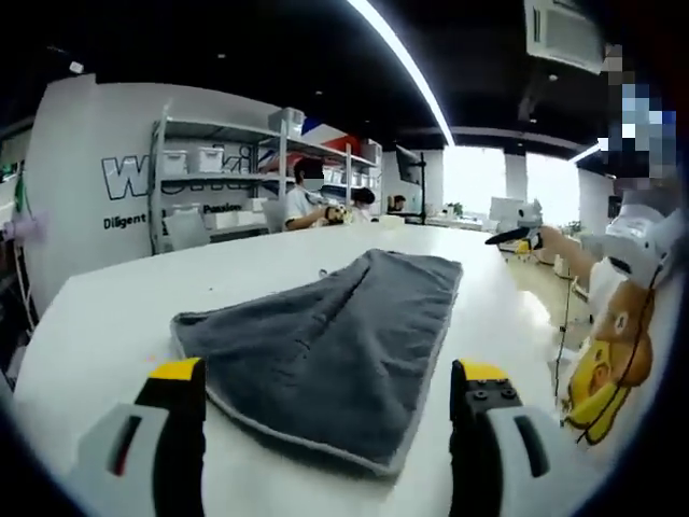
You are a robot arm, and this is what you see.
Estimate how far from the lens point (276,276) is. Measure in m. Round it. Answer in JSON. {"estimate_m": 0.5}
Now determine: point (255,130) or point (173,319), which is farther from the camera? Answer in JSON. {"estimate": "point (255,130)"}
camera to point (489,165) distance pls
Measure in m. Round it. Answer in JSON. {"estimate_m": 5.2}
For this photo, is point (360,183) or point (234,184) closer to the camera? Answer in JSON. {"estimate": "point (234,184)"}
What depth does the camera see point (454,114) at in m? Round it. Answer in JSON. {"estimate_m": 3.9}
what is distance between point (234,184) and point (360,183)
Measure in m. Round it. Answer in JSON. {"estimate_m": 2.8}
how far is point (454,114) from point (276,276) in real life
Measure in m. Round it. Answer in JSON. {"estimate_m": 5.5}
